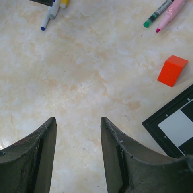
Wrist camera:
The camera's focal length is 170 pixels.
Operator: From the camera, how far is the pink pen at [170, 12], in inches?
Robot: Approximately 11.0 in.
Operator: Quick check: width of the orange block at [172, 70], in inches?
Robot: Approximately 1.0 in.
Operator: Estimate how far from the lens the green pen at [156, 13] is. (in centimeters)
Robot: Approximately 29.6 cm.
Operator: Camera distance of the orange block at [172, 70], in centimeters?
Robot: Approximately 25.2 cm.
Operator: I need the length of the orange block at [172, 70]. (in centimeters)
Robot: Approximately 4.6 cm.
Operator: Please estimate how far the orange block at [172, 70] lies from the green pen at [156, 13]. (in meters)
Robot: Approximately 0.114 m.
